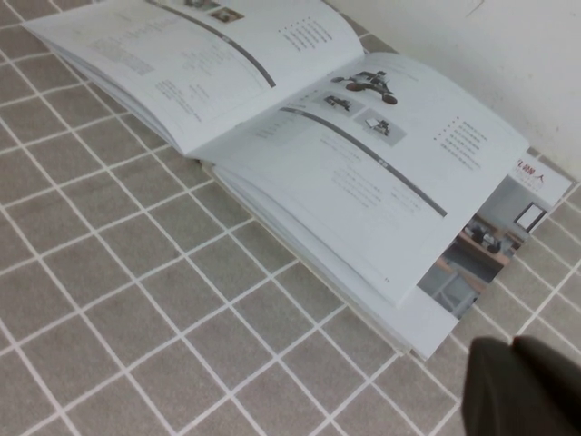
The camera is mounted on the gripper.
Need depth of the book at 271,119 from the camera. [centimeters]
~47.5 centimeters

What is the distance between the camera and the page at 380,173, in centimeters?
~45.1 centimeters

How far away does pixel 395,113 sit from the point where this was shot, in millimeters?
~509 millimeters

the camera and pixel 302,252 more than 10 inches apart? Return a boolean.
True

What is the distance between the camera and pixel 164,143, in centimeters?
~43.7 centimeters

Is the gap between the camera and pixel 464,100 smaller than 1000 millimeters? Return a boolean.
True

